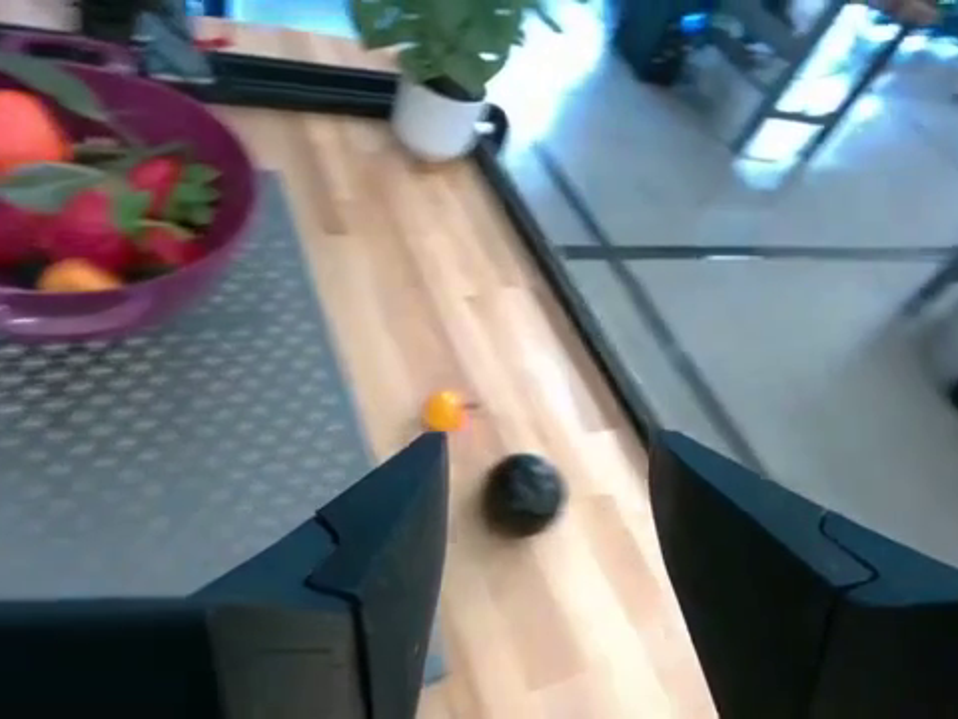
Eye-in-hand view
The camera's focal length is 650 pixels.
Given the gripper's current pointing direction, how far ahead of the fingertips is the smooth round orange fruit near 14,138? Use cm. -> 19.7
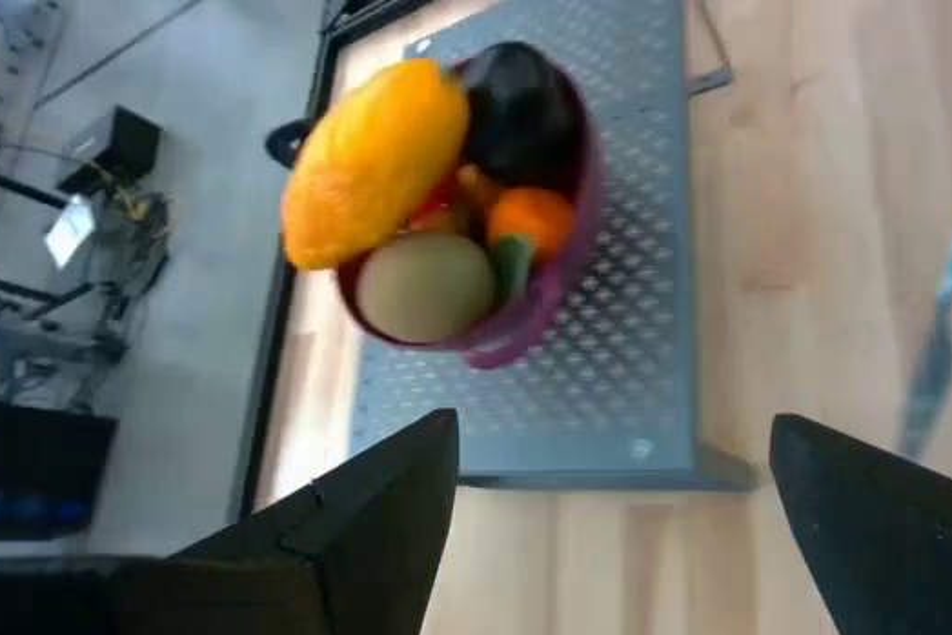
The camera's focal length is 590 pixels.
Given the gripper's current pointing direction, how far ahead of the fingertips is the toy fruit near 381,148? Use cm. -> 13.2
